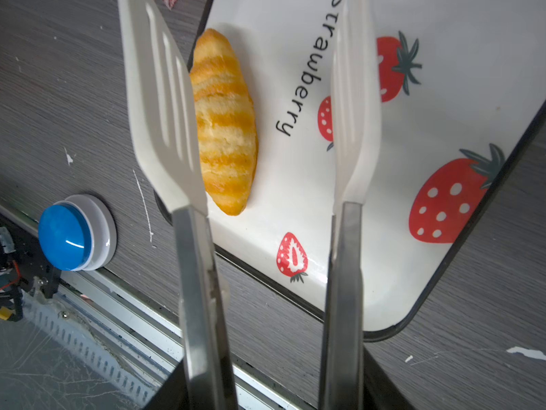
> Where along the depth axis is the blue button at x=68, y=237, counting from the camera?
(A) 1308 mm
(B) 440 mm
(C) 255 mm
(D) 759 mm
(C)
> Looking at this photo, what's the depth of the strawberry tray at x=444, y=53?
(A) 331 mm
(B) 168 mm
(B)
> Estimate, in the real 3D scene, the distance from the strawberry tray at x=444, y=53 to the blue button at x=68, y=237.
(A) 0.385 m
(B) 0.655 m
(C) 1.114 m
(A)
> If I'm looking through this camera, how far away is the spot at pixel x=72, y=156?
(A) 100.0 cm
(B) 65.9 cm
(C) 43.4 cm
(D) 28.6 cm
(D)
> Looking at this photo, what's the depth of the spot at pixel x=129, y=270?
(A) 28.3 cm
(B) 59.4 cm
(A)
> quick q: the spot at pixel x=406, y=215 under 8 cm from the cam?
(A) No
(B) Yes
(A)
